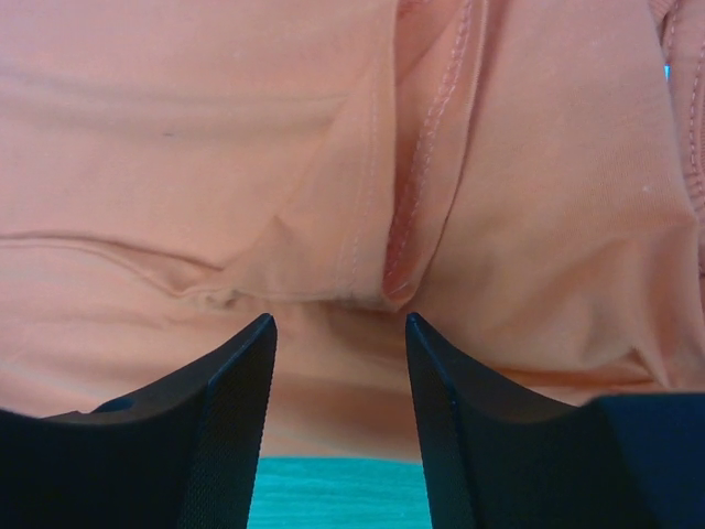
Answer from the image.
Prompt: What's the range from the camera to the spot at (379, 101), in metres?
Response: 0.148 m

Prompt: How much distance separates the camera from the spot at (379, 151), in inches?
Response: 5.9 in

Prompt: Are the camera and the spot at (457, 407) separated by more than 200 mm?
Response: no

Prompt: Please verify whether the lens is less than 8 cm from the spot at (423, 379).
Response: no

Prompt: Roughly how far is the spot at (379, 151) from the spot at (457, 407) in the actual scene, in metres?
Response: 0.099 m

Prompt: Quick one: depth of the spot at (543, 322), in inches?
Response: 5.7 in

